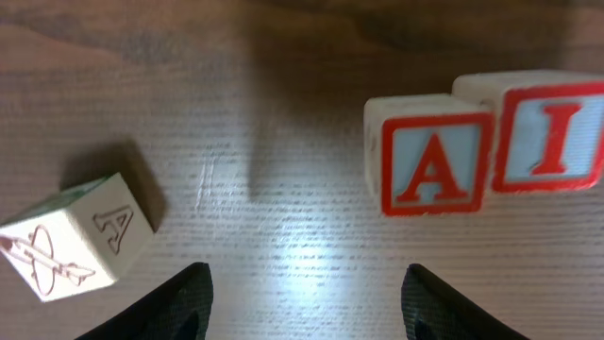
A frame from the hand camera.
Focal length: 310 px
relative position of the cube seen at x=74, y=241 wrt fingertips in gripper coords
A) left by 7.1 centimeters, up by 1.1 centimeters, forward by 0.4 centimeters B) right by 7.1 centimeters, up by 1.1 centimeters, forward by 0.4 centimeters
A
